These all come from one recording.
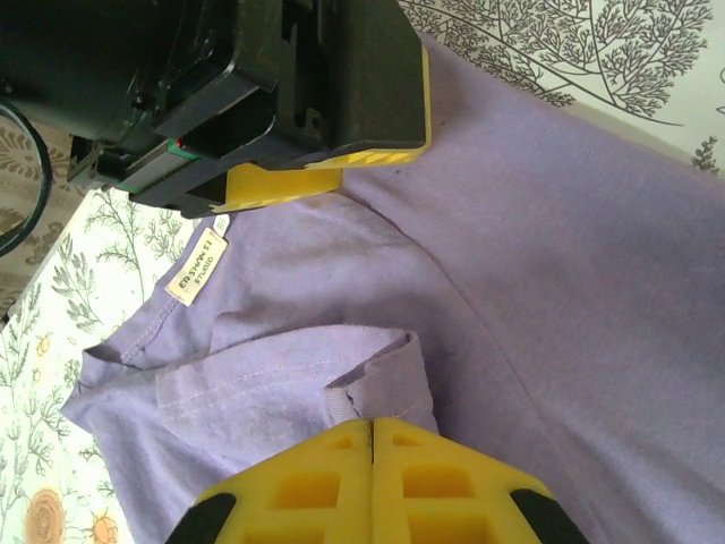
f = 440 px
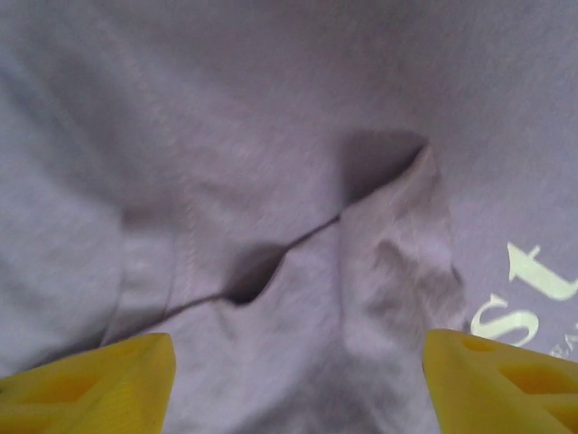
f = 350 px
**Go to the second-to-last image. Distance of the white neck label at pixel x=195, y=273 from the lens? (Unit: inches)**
9.2 in.

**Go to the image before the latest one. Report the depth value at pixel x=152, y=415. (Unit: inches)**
8.9 in.

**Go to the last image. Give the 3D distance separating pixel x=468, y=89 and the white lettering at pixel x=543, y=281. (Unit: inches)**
3.5 in.

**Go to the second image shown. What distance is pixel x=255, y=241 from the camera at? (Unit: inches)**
4.9 in.

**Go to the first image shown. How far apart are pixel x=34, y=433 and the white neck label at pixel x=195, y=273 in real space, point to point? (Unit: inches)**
6.4 in.

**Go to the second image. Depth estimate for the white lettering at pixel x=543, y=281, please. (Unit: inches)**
5.7 in.

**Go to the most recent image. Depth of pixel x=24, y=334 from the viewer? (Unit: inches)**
5.1 in.

